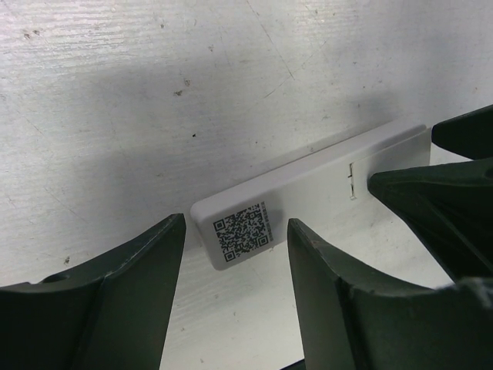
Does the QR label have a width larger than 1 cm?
yes
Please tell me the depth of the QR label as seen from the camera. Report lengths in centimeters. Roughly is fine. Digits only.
16
